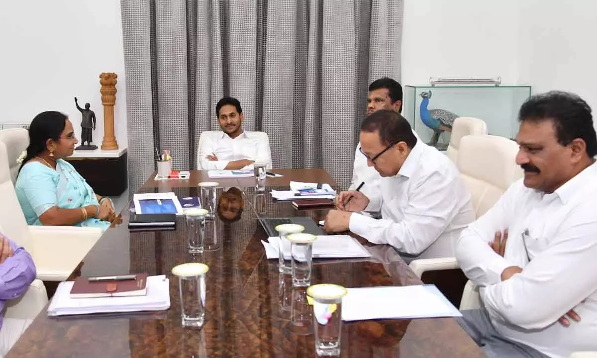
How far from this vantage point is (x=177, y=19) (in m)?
3.90

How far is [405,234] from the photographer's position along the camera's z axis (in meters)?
2.02

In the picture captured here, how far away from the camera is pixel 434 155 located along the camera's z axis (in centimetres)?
221

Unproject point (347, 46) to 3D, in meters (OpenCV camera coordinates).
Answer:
(0.33, -0.91, 4.00)

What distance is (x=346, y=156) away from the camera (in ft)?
13.5

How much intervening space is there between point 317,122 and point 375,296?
9.70ft

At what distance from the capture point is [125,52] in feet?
12.8

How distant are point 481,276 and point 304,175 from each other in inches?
61.4

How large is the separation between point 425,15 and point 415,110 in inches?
29.5

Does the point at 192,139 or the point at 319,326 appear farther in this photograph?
the point at 192,139

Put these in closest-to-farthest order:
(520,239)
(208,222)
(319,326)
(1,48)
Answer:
(319,326) < (520,239) < (208,222) < (1,48)

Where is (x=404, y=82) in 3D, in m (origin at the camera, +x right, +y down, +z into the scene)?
(0.78, -0.71, 4.26)

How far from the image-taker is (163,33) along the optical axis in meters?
3.90

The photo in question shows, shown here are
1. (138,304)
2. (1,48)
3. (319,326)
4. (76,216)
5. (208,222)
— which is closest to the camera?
(319,326)

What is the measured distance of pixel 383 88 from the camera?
3229 millimetres

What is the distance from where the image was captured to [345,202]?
92.7 inches

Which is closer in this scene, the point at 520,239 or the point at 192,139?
the point at 520,239

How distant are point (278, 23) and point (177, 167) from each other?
1.23 m

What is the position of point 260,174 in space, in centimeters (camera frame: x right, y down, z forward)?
(-18, -2, 282)

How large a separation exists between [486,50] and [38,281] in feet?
11.5

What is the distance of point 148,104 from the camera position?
3.93 meters

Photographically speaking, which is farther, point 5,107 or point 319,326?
point 5,107

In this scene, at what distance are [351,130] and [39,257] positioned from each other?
2.33m
